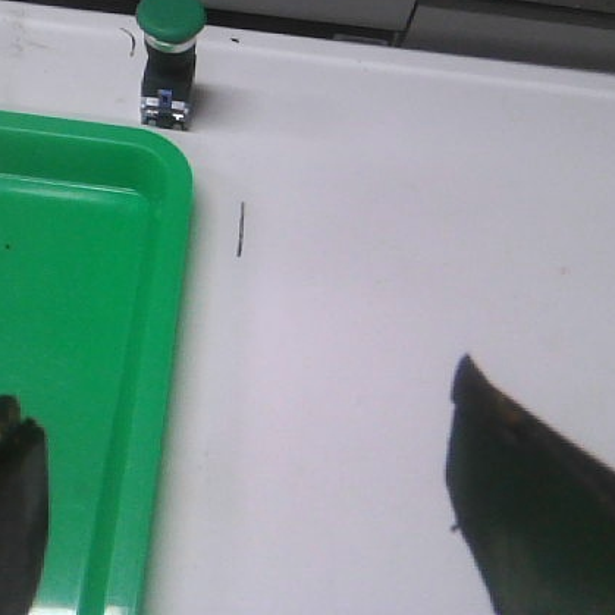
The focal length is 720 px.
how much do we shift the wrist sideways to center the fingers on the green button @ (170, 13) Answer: left 1.4 inches
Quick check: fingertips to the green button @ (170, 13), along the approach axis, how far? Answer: around 12.3 inches
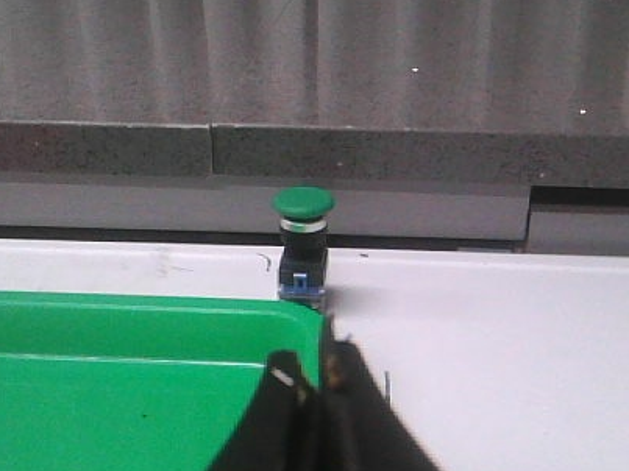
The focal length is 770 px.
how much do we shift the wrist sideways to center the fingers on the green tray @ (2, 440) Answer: left 5.9 inches
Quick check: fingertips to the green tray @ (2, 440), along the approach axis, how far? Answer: around 8.3 inches
